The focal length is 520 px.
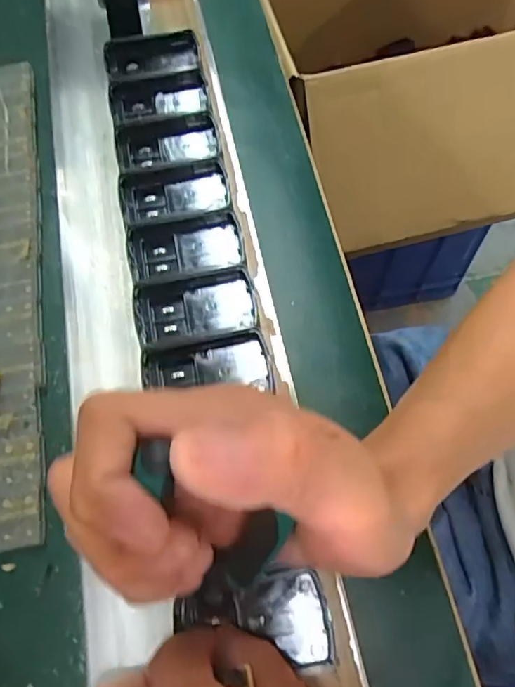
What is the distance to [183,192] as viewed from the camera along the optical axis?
1.137 feet

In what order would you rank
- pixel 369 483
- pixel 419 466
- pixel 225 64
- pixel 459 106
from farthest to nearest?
1. pixel 459 106
2. pixel 225 64
3. pixel 419 466
4. pixel 369 483

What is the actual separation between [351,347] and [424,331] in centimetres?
19.4

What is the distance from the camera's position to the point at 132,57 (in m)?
0.40

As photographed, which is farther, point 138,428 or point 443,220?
point 443,220

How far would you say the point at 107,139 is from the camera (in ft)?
1.19

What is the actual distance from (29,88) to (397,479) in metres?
0.43

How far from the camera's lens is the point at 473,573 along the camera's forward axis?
0.38 meters

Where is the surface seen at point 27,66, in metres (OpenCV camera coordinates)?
(-0.193, -0.233, 0.446)

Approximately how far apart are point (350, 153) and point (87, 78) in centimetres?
28.1

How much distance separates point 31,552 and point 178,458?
23.6cm

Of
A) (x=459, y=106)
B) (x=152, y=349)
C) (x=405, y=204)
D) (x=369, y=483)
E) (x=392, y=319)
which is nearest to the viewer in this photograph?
(x=369, y=483)

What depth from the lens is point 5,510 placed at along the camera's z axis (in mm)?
313

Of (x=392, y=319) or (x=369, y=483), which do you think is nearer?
(x=369, y=483)

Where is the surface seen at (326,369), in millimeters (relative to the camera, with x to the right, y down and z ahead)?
(48, 18, 358)

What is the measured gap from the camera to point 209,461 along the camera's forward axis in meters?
0.13

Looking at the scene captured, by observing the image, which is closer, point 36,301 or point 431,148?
point 36,301

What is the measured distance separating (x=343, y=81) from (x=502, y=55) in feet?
0.51

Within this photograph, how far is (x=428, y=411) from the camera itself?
0.24 meters

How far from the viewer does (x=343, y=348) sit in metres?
0.36

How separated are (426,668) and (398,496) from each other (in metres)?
0.15

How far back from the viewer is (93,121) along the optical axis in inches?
14.51

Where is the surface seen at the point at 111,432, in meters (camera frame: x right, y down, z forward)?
(-0.041, 0.025, 0.147)
